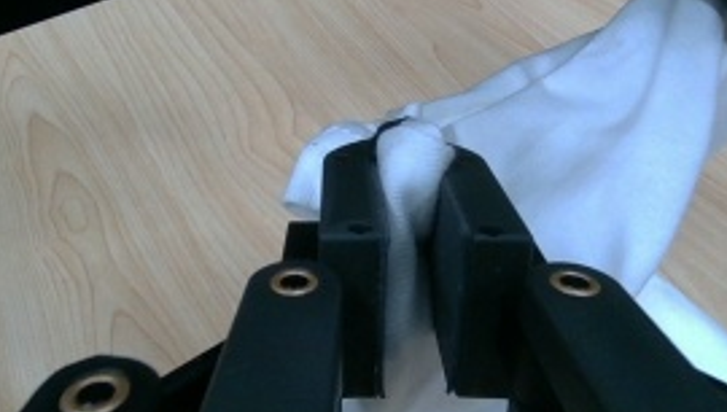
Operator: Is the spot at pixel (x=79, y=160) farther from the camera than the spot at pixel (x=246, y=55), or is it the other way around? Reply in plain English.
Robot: Farther: the spot at pixel (x=246, y=55)
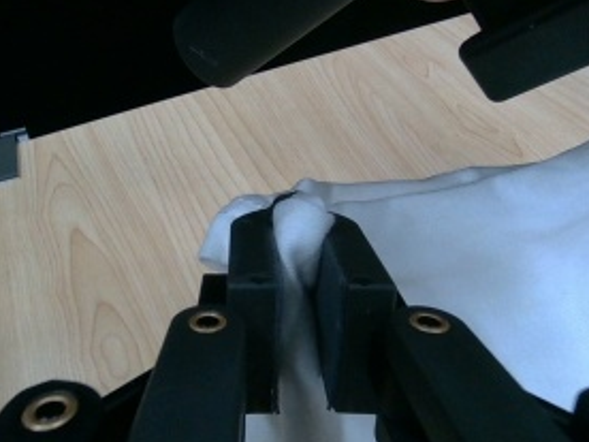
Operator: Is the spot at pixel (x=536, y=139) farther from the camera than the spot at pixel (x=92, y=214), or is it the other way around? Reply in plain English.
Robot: Farther: the spot at pixel (x=536, y=139)
